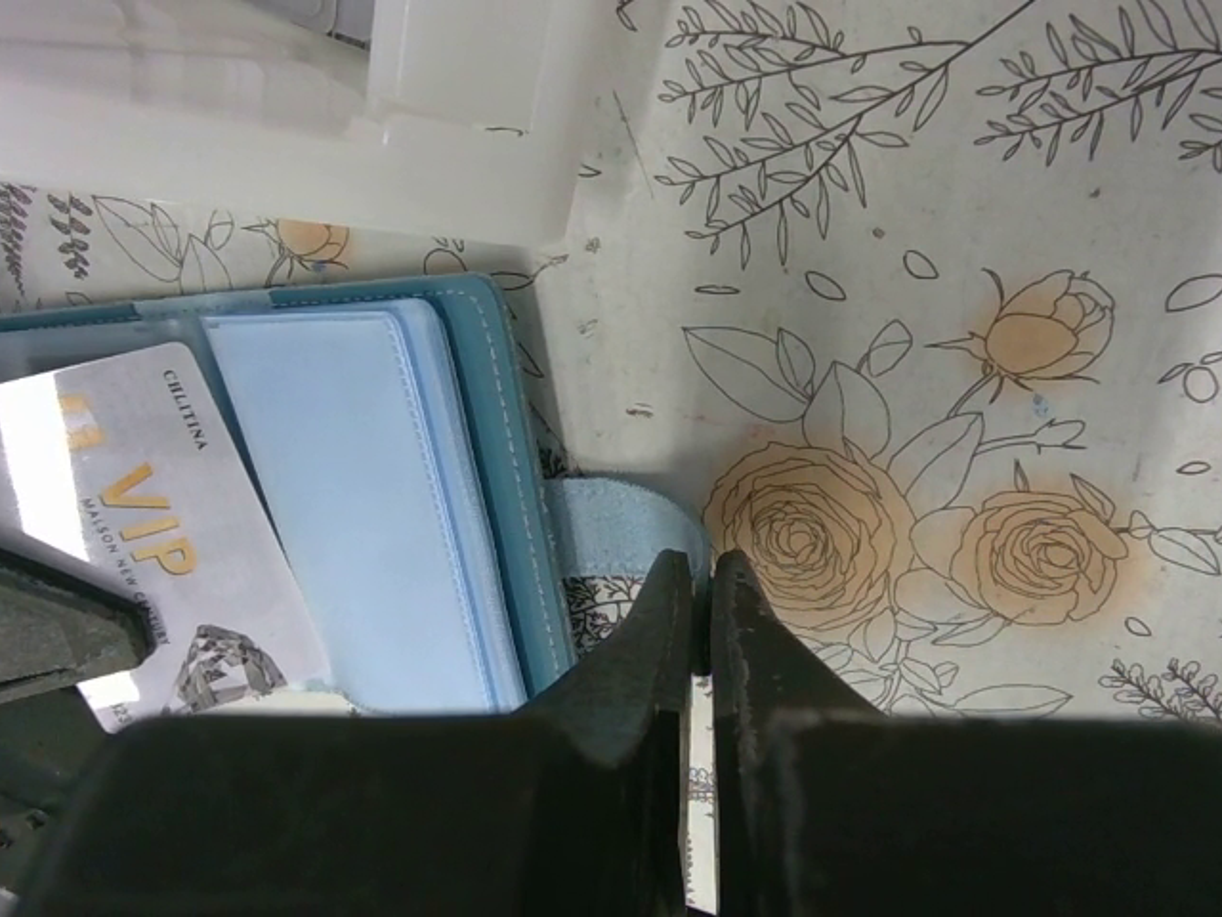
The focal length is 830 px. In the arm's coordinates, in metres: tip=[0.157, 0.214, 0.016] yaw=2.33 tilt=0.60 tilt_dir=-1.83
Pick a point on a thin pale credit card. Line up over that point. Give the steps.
Thin pale credit card: at (84, 457)
Spot straight below the gripper: (727, 539)
Offset right in the picture ≈ -0.132 m
Offset up in the picture ≈ 0.012 m
Picture right, in the arm's axes = (cos(yaw), sin(yaw)) = (cos(2.33), sin(2.33)) = (-0.688, 0.725)
Picture up, in the arm's axes = (-sin(yaw), cos(yaw)) = (-0.725, -0.688)
Move = offset right × picture right + offset up × picture up = -0.132 × (-0.688, 0.725) + 0.012 × (-0.725, -0.688) = (0.082, -0.104) m
Target = tip + move = (0.157, 0.214) + (0.082, -0.104) = (0.239, 0.110) m
Length of the move = √(0.082² + (-0.104)²) = 0.132 m
Lined up before the move (within 0.02 m)? 0.132 ≥ 0.02, so no
